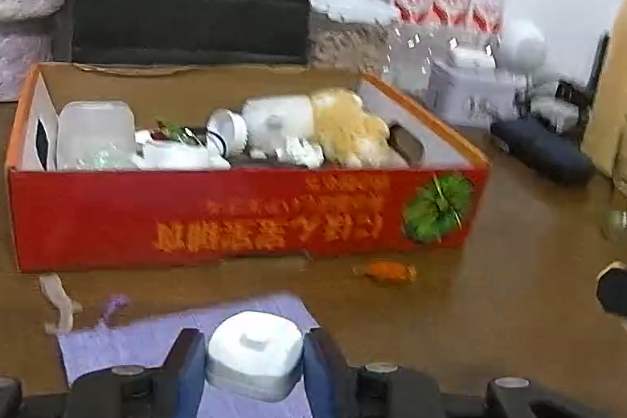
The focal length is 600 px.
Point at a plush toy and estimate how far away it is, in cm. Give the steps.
Position in the image: (352, 138)
Edge pixels: (315, 129), (388, 127)
Apparent size = sqrt((388 - 315)**2 + (129 - 127)**2) = 73 px
True size ~ 6.4 cm
Depth = focal length * true size / apparent size = 600 * 6.4 / 73 = 52.6 cm
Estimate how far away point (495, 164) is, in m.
0.603
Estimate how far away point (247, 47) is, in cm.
64.0
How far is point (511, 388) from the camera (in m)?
0.092
